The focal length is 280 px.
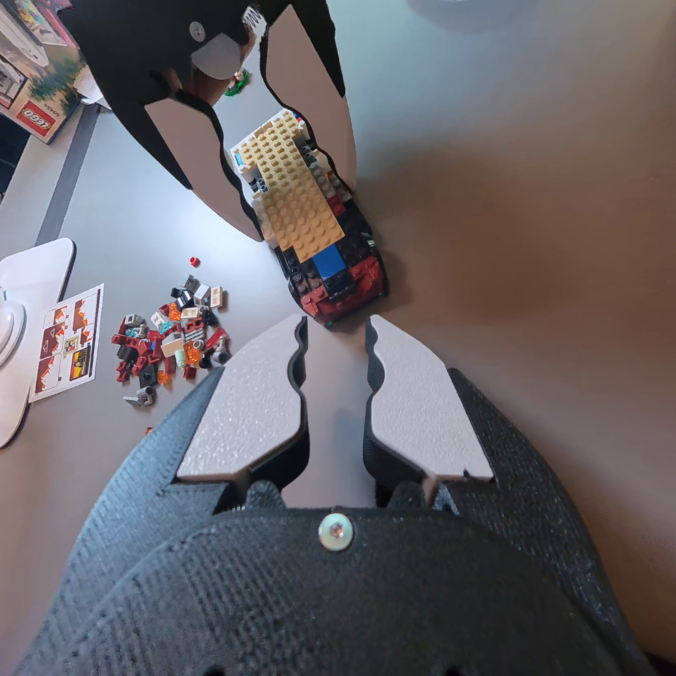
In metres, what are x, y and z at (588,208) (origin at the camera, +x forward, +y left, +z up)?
(0.145, -0.128, 0.066)

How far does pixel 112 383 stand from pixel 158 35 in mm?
231

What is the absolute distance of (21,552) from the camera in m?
0.218

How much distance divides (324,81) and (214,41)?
0.183ft

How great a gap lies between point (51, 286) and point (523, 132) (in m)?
0.445

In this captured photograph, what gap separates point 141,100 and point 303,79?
7.7cm

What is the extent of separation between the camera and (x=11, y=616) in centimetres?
20.4

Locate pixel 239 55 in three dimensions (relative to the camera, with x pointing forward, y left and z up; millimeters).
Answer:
(148, 51, 148)

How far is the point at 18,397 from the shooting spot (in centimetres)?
27.1

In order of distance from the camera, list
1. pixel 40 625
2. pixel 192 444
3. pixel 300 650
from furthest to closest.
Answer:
pixel 40 625 → pixel 192 444 → pixel 300 650

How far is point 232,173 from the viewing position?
17.5 cm

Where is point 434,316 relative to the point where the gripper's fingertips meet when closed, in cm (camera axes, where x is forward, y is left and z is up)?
(1.3, -5.4, 0.3)

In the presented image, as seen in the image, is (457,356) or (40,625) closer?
(457,356)

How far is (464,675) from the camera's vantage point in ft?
0.120

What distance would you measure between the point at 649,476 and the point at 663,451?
0.012m

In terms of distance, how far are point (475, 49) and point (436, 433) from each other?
0.871 feet

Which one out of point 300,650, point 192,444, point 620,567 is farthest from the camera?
point 620,567

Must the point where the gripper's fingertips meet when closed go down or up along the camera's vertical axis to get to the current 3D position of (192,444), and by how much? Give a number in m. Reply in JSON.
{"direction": "down", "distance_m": 0.035}

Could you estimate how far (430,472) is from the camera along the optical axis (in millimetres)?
64

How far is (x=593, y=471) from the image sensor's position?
117 mm

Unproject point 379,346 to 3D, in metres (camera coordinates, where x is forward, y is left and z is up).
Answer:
(0.105, -0.015, -0.003)

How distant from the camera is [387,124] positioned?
0.206 meters

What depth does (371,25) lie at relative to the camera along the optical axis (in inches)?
9.53

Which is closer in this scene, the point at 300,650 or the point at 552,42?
the point at 300,650

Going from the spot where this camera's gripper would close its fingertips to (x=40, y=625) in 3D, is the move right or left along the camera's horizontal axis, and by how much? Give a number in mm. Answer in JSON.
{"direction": "left", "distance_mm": 202}

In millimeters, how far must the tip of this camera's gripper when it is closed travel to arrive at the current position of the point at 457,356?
66

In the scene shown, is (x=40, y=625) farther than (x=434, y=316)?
Yes
